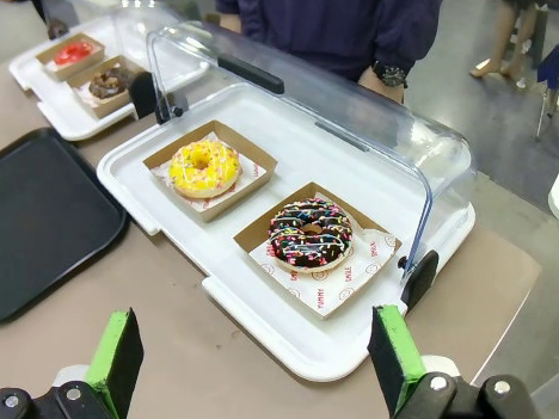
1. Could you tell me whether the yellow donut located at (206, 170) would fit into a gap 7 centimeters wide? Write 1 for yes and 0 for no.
0
